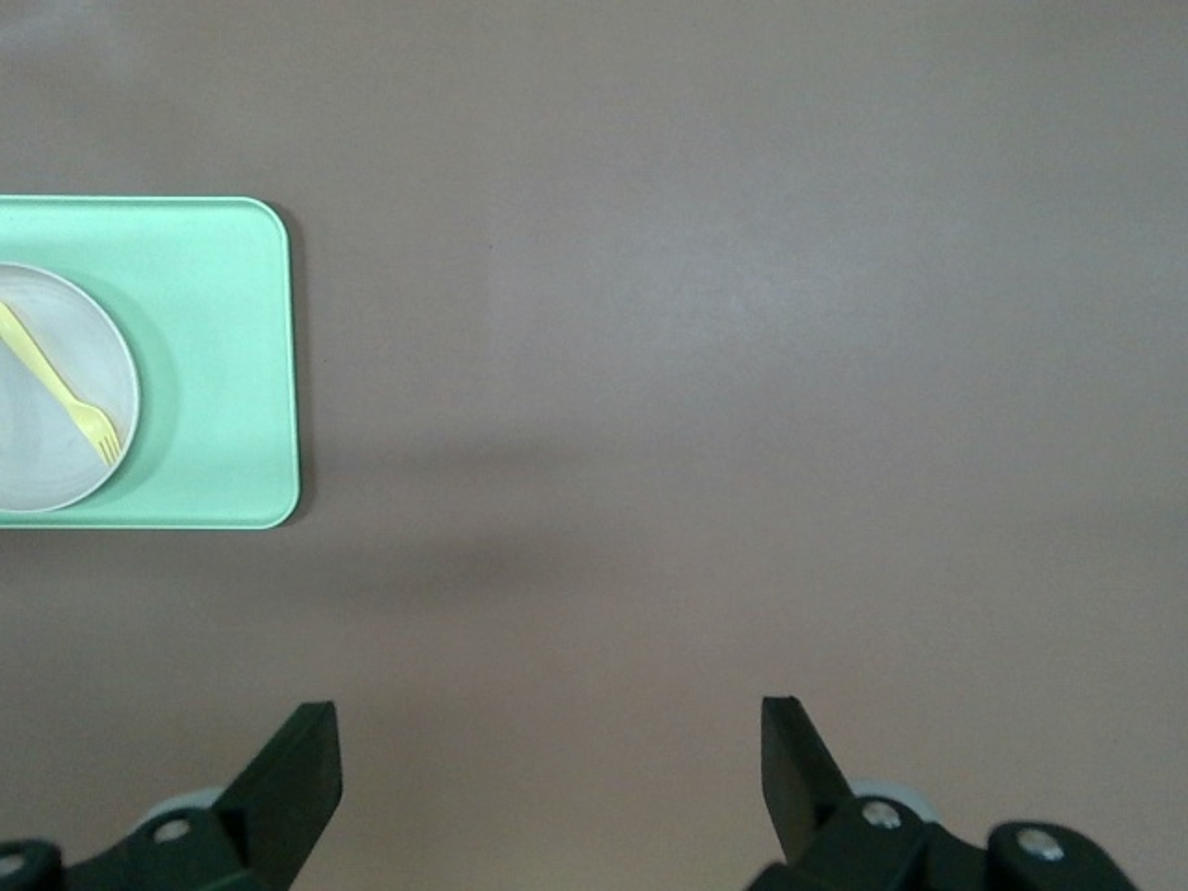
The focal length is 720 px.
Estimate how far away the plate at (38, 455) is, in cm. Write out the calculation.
Actual span ≈ 18.0 cm
Edge pixels: (70, 283), (70, 505)
Span in pixels = 505 − 283 = 222 px
Distance = focal length × actual span ÷ span in pixels = 720 × 18.0 ÷ 222 = 58.4 cm
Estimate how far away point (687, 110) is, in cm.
55.5
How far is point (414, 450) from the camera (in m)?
0.590
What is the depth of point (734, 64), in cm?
55.1
